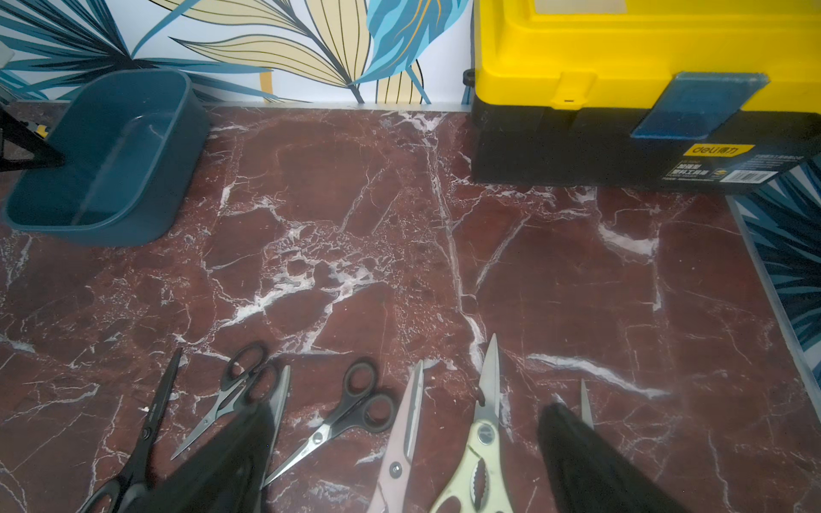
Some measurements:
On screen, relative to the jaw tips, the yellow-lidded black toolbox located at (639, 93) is higher.
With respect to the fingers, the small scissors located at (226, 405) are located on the left.
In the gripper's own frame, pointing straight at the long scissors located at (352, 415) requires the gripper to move down.
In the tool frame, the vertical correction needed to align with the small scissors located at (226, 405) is 169 millimetres down.
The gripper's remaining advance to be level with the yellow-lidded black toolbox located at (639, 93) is 203 millimetres.
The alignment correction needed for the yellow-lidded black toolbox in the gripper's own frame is 191 millimetres right and 91 millimetres up.
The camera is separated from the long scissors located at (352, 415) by 276 millimetres.
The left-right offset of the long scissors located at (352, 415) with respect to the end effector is 51 millimetres left.
